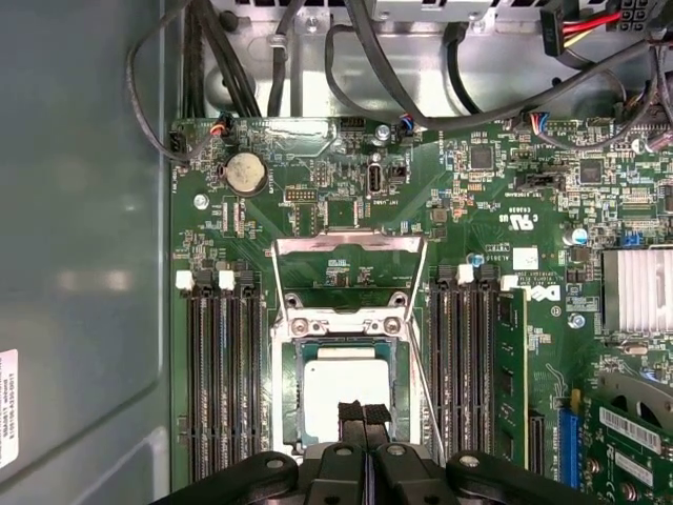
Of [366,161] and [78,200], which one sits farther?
[366,161]

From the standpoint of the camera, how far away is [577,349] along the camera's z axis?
0.708 ft

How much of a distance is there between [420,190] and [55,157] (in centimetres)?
15.9

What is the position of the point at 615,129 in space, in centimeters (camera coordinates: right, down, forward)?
(14.8, -6.8, 21.9)

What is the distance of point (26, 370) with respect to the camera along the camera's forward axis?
0.117 m

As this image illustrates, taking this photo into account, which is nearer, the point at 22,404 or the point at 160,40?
the point at 22,404

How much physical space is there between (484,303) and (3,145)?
200mm

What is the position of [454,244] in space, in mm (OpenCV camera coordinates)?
(61, -7, 217)

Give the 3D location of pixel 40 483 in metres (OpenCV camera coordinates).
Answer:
(-0.088, 0.067, 0.122)

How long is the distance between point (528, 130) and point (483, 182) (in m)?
0.037

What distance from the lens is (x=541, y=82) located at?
23.2cm

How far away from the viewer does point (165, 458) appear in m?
0.211

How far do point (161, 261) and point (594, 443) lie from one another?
22.5cm

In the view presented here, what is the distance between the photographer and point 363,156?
0.217 m

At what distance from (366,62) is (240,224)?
0.378 feet

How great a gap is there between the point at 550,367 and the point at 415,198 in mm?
113

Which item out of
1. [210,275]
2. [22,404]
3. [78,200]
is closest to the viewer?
[22,404]

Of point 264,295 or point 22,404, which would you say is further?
point 264,295

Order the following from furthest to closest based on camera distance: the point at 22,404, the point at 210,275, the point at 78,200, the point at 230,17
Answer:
the point at 230,17 > the point at 210,275 > the point at 78,200 > the point at 22,404

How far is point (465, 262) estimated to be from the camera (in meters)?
0.216

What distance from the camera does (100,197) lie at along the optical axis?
157 mm

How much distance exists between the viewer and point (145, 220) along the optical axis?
19.5 centimetres

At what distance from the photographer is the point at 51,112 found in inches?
5.07
